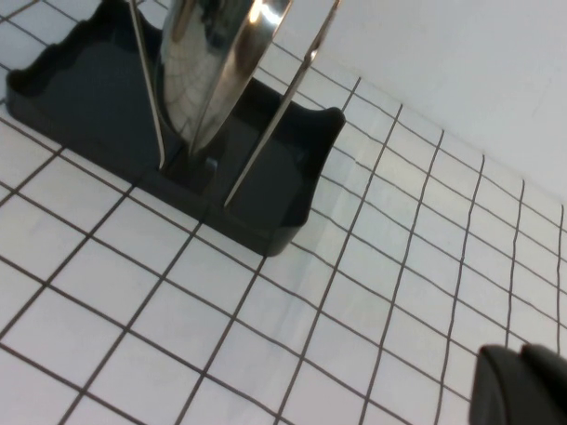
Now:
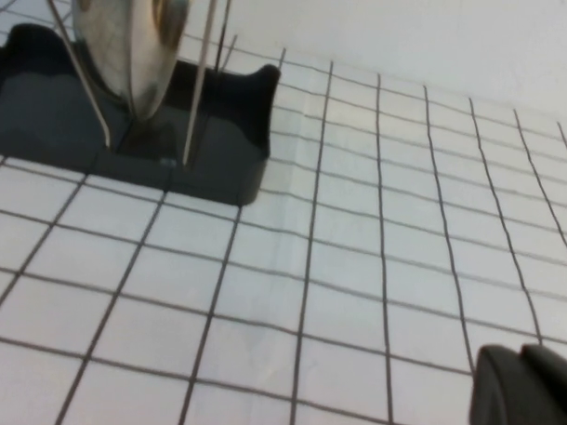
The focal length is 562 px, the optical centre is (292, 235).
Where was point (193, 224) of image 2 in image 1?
[216, 267]
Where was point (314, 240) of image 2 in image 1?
[322, 312]
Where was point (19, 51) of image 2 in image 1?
[104, 22]
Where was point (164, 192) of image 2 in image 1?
[199, 224]
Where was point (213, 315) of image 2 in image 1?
[205, 375]
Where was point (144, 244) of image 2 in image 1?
[165, 278]
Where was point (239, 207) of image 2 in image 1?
[263, 258]
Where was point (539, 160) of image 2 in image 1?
[565, 270]
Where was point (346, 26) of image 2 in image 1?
[429, 75]
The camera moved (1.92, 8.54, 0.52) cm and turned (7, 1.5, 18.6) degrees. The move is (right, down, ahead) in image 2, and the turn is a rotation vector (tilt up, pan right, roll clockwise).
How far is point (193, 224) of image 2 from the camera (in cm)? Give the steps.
Match in image 1: (216, 267)
Lens distortion: small
Corrected for the turn = (216, 267) rotated by (-7, -1.5, -18.6) degrees = (225, 361)
Disparity in y = 361 − 224 = 137 px
Pixels from centre = 361 − 235 = 126 px
Depth = (focal length × move down − pixels from centre × move ahead) ÷ disparity = (562 × 8.54 − 126 × 0.52) ÷ 137 = (4799.48 − 65.52) ÷ 137 = 4733.96 ÷ 137 = 34.6 cm
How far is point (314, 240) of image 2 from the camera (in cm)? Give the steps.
Match in image 1: (322, 312)
Lens distortion: small
Corrected for the turn = (322, 312) rotated by (-7, -1.5, -18.6) degrees = (343, 370)
Disparity in y = 370 − 240 = 130 px
Pixels from centre = 370 − 235 = 135 px
Depth = (focal length × move down − pixels from centre × move ahead) ÷ disparity = (562 × 8.54 − 135 × 0.52) ÷ 130 = (4799.48 − 70.2) ÷ 130 = 4729.28 ÷ 130 = 36.4 cm
